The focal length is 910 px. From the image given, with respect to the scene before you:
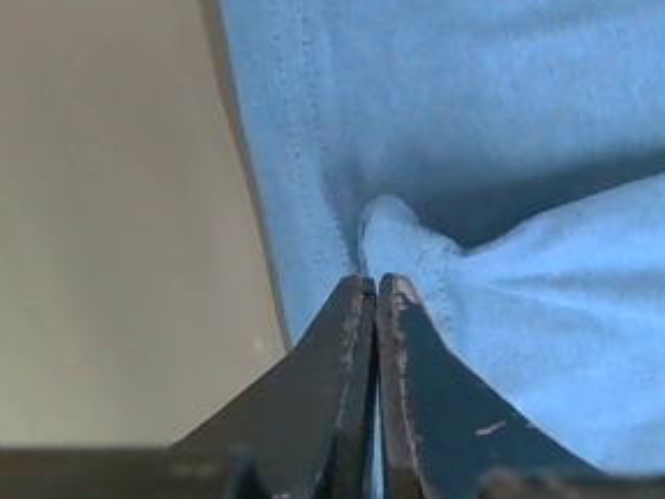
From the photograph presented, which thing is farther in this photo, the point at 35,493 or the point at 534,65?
the point at 534,65

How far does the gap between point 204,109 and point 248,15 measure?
1.03 inches

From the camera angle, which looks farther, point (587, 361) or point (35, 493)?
point (587, 361)

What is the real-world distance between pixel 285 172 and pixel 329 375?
0.399ft

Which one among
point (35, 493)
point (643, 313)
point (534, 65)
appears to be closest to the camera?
point (35, 493)

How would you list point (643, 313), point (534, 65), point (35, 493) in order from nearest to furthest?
1. point (35, 493)
2. point (534, 65)
3. point (643, 313)

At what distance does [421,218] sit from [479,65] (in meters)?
0.040

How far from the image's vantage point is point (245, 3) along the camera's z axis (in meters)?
0.200

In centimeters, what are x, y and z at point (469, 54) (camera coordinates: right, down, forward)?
(3.2, -4.5, 20.5)

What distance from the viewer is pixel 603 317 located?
22.9cm

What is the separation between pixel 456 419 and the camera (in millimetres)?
88

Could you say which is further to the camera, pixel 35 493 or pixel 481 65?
pixel 481 65

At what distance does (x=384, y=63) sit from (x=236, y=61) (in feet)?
0.112

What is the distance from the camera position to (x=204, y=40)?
207 mm

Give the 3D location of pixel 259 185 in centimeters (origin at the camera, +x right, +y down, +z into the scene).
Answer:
(-1.7, -1.6, 21.9)

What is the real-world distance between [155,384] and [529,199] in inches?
4.29

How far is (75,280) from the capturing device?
0.233 m

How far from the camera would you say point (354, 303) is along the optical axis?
13.0 cm

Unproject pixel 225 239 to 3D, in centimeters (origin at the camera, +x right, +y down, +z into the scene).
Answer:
(-2.7, -0.3, 22.7)

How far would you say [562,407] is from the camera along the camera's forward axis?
0.239m

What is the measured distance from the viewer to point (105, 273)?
0.232 meters

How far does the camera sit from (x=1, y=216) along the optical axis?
226mm

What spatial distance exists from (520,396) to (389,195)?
66mm
